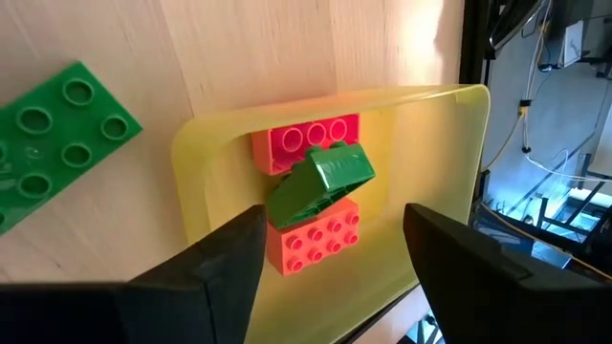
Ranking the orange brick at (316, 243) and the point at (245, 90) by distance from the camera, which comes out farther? The orange brick at (316, 243)
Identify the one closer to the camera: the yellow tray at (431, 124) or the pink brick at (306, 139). The pink brick
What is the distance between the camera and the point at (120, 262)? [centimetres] 15.6 cm
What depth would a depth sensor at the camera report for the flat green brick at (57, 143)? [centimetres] 11.0 cm
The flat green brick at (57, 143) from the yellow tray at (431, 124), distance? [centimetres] 22.2 cm
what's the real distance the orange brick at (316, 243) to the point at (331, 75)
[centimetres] 10.8 cm
